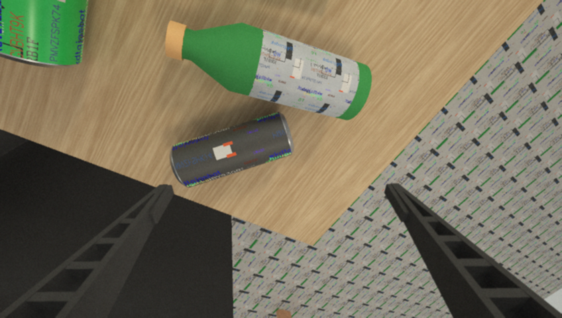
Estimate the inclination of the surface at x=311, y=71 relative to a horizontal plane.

approx. 20°

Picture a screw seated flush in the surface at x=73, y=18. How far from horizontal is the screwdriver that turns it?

approx. 17°

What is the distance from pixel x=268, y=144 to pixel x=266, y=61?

approx. 86 mm

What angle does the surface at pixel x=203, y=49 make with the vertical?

approx. 64°

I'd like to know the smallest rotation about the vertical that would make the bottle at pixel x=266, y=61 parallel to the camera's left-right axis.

approx. 17°

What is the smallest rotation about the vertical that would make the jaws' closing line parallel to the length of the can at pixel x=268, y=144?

approx. 14°

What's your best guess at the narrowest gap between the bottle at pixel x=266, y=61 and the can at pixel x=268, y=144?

approx. 12 mm

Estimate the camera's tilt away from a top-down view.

approx. 31°

